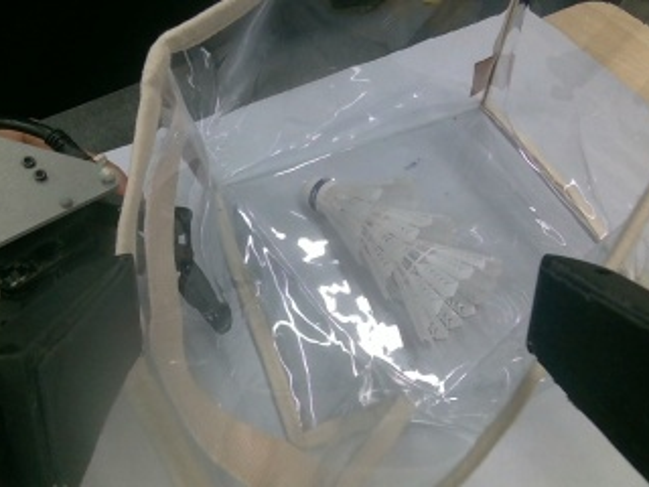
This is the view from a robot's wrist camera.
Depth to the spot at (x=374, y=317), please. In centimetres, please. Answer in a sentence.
That's 28.8 centimetres.
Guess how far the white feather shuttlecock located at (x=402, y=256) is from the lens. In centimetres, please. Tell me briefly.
30.9 centimetres or so.
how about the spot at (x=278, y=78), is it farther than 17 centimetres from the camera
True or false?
True
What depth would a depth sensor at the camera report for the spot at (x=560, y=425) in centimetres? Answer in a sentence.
The camera is 25.5 centimetres from the spot at (x=560, y=425).
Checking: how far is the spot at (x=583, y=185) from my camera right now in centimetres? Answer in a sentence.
The camera is 33.1 centimetres from the spot at (x=583, y=185).
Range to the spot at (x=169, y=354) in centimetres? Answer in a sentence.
The depth is 17.6 centimetres.
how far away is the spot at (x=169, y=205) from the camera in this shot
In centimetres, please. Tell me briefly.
18.9 centimetres, roughly.
